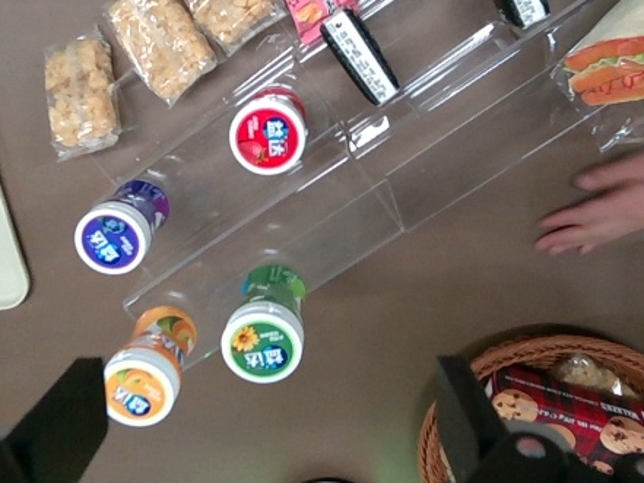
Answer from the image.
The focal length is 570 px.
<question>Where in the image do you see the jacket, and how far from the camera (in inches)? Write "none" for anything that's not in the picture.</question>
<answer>none</answer>
